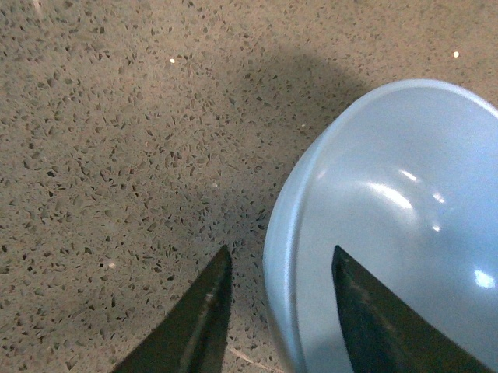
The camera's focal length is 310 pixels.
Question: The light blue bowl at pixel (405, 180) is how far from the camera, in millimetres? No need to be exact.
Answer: 145 mm

